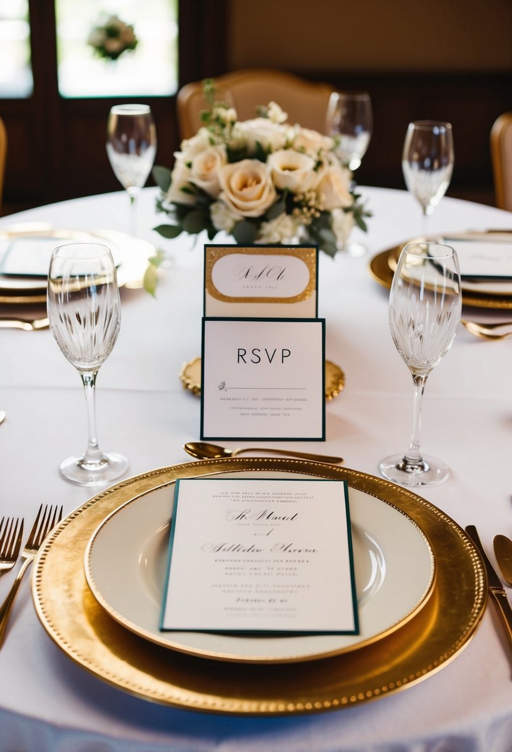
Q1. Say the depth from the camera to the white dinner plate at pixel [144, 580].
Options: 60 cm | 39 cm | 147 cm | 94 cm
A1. 94 cm

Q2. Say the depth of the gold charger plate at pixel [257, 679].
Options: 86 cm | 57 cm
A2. 86 cm

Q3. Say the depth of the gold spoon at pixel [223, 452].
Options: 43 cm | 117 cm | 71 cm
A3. 117 cm

